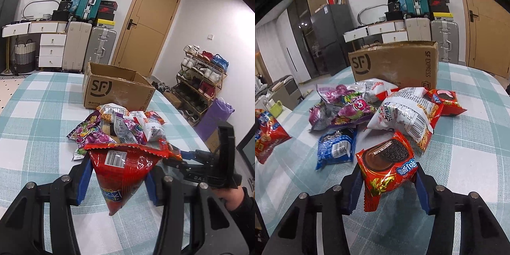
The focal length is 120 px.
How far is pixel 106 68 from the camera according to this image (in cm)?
48.2

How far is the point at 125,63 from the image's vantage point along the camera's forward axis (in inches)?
96.29

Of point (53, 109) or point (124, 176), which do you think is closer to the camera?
point (124, 176)

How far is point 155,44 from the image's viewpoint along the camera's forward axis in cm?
230.4

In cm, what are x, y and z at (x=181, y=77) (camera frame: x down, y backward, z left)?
(-84.3, -184.6, -94.1)

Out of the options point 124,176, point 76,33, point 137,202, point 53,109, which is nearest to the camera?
point 124,176

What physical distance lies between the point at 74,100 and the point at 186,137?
1.549 ft

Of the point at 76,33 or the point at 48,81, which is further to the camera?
the point at 76,33

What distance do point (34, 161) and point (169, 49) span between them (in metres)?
3.086

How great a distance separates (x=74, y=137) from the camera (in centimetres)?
26.8

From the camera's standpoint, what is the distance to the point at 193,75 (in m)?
1.775

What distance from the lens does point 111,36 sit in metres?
1.487

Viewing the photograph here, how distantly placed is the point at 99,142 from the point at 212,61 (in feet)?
6.350

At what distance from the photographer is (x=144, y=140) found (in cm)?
33.1

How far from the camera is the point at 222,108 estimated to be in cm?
128.1

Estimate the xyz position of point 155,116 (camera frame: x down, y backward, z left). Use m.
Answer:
(-0.041, -0.454, -0.107)

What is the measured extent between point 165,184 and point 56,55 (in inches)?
81.37

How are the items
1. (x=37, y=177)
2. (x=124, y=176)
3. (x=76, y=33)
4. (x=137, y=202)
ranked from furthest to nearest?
(x=76, y=33), (x=137, y=202), (x=37, y=177), (x=124, y=176)

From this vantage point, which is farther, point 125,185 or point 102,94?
point 102,94

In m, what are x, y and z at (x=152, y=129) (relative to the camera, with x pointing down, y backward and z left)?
(0.005, -0.347, -0.072)

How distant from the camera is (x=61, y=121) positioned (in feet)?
1.028

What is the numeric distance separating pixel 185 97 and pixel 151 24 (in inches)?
68.05

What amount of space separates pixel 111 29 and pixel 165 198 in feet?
7.135
